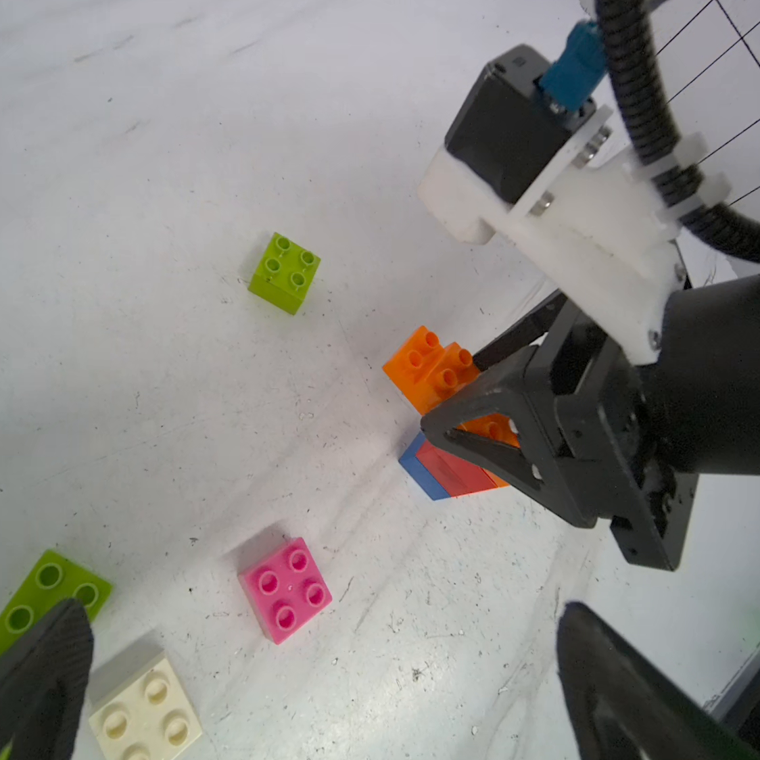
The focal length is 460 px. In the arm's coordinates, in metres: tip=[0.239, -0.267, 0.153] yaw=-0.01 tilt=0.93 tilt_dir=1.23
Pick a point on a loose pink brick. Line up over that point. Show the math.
Loose pink brick: pixel (285, 589)
Going straight down, the gripper lands at: (212, 591)
Offset right in the picture ≈ 0.029 m
Offset up in the picture ≈ 0.001 m
Picture right, in the arm's axes = (cos(yaw), sin(yaw)) = (cos(-0.01), sin(-0.01)) = (1.000, -0.010)
Picture up, in the arm's axes = (-sin(yaw), cos(yaw)) = (0.010, 1.000)
Move = offset right × picture right + offset up × picture up = 0.029 × (1.000, -0.010) + 0.001 × (0.010, 1.000) = (0.029, 0.001) m
Goal = tip + move = (0.239, -0.267) + (0.029, 0.001) = (0.268, -0.266) m
Length of the move = √(0.029² + 0.001²) = 0.029 m
Lined up before moving (within 0.02 m)? 0.029 ≥ 0.02, so no
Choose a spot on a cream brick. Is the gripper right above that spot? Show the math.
Cream brick: pixel (143, 715)
Going straight down, the gripper lands at: (212, 591)
Offset right in the picture ≈ -0.026 m
Offset up in the picture ≈ -0.038 m
Picture right, in the arm's axes = (cos(yaw), sin(yaw)) = (cos(-0.01), sin(-0.01)) = (1.000, -0.010)
Picture up, in the arm's axes = (-sin(yaw), cos(yaw)) = (0.010, 1.000)
Move = offset right × picture right + offset up × picture up = -0.026 × (1.000, -0.010) + (-0.038) × (0.010, 1.000) = (-0.026, -0.038) m
Goal = tip + move = (0.239, -0.267) + (-0.026, -0.038) = (0.213, -0.305) m
Length of the move = √((-0.026)² + (-0.038)²) = 0.046 m
Lined up (within 0.02 m)? 0.046 ≥ 0.02, so no
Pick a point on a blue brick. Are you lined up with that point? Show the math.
Blue brick: pixel (415, 468)
Going straight down, the gripper lands at: (212, 591)
Offset right in the picture ≈ 0.107 m
Offset up in the picture ≈ 0.058 m
Picture right, in the arm's axes = (cos(yaw), sin(yaw)) = (cos(-0.01), sin(-0.01)) = (1.000, -0.010)
Picture up, in the arm's axes = (-sin(yaw), cos(yaw)) = (0.010, 1.000)
Move = offset right × picture right + offset up × picture up = 0.107 × (1.000, -0.010) + 0.058 × (0.010, 1.000) = (0.108, 0.057) m
Goal = tip + move = (0.239, -0.267) + (0.108, 0.057) = (0.347, -0.210) m
Length of the move = √(0.108² + 0.057²) = 0.122 m
Lined up (within 0.02 m)? 0.122 ≥ 0.02, so no
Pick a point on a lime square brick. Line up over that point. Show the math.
Lime square brick: pixel (282, 272)
Going straight down, the gripper lands at: (212, 591)
Offset right in the picture ≈ 0.022 m
Offset up in the picture ≈ 0.154 m
Picture right, in the arm's axes = (cos(yaw), sin(yaw)) = (cos(-0.01), sin(-0.01)) = (1.000, -0.010)
Picture up, in the arm's axes = (-sin(yaw), cos(yaw)) = (0.010, 1.000)
Move = offset right × picture right + offset up × picture up = 0.022 × (1.000, -0.010) + 0.154 × (0.010, 1.000) = (0.024, 0.154) m
Goal = tip + move = (0.239, -0.267) + (0.024, 0.154) = (0.263, -0.113) m
Length of the move = √(0.024² + 0.154²) = 0.156 m
Lined up before moving (within 0.02 m)? 0.156 ≥ 0.02, so no
